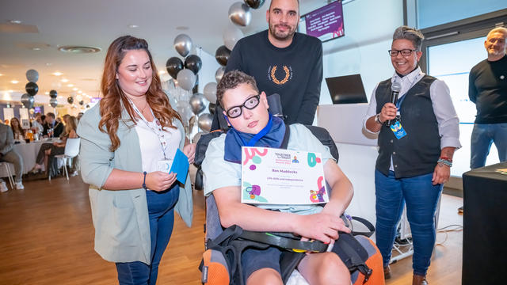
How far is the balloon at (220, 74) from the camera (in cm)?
503.7
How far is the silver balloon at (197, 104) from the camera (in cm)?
535.5
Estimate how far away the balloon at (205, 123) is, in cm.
490.2
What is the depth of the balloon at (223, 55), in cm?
491.8
